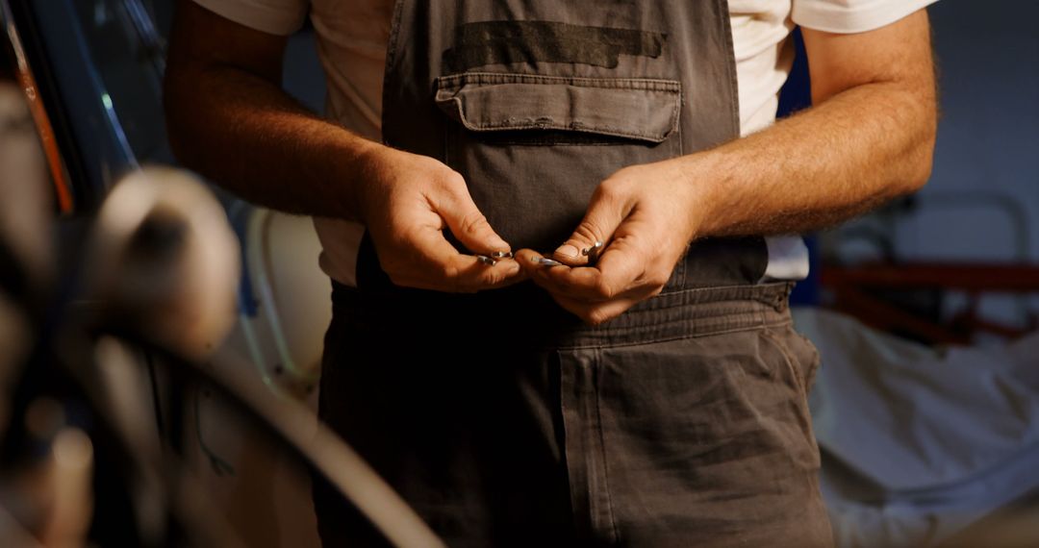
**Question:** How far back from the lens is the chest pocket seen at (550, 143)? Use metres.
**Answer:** 1.102 m

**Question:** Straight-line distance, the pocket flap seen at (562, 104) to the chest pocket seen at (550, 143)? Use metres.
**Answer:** 0.029 m

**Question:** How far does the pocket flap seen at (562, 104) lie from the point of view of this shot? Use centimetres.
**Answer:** 109.8 cm

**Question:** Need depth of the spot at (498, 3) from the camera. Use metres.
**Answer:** 1.120 m

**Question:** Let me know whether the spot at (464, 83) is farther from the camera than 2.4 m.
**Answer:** no

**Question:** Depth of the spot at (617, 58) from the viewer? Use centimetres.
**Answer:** 111.4 cm

